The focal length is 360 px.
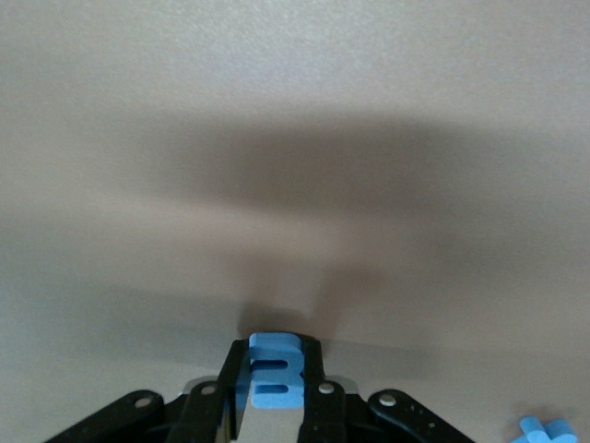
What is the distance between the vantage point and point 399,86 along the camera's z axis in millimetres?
117

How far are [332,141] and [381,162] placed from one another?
0.019 meters

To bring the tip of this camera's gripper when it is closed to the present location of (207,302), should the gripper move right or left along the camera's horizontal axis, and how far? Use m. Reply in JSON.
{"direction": "left", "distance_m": 0.028}

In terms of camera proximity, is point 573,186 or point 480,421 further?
point 480,421

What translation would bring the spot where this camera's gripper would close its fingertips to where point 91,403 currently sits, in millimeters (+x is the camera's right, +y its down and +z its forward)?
(-93, 27, 12)

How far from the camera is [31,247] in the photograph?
145 millimetres

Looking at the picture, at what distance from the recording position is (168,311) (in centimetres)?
15.4

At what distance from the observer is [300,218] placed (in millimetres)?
135

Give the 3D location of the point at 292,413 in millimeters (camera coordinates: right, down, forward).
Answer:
(-3, 92, 173)

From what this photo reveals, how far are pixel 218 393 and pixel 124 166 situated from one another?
87 millimetres

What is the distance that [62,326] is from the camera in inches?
6.28

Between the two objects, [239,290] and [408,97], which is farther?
[239,290]

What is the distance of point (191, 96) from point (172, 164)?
2.5cm

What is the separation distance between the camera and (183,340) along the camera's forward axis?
0.159 m

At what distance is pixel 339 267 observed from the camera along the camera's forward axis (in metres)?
0.142

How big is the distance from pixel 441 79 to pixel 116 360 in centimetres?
17.9

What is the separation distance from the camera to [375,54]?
0.372ft

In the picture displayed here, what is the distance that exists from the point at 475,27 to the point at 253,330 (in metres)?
0.138

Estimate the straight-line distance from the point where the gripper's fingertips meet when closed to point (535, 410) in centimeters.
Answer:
12.3

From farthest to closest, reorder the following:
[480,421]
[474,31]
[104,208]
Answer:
[480,421] > [104,208] > [474,31]

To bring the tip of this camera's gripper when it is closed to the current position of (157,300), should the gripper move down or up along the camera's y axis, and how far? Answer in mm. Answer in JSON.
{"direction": "up", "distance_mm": 30}

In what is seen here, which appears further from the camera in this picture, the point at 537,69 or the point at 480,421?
the point at 480,421

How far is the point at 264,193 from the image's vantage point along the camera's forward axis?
0.434 feet

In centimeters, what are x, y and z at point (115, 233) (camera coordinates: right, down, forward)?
(-7.2, 0.3, 14.1)

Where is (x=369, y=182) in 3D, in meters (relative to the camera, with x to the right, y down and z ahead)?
(0.026, -0.016, 0.129)

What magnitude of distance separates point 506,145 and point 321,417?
106 millimetres

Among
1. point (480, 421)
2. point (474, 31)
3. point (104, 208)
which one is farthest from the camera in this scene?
point (480, 421)
